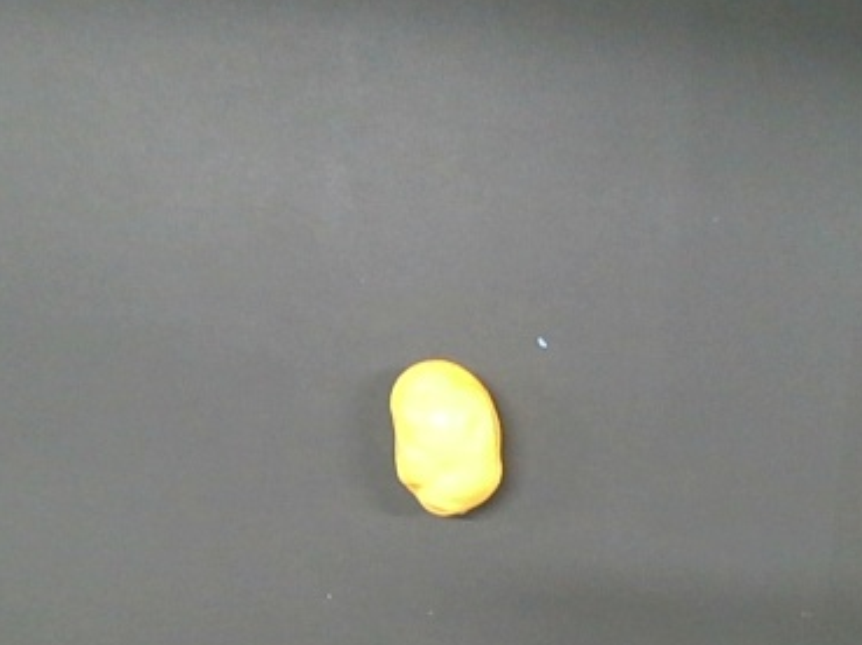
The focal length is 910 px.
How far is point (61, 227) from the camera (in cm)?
57.7
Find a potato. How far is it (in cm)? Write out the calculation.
Location: (445, 440)
Opposite edges: (441, 361), (454, 515)
Size in pixels = sqrt((454 - 441)^2 + (515 - 361)^2) = 155 px
Actual size: about 9.3 cm
Distance from the camera = focal length * actual size / size in pixels = 910 * 9.3 / 155 = 54.6 cm
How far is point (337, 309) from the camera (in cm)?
57.4
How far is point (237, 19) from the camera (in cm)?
55.5
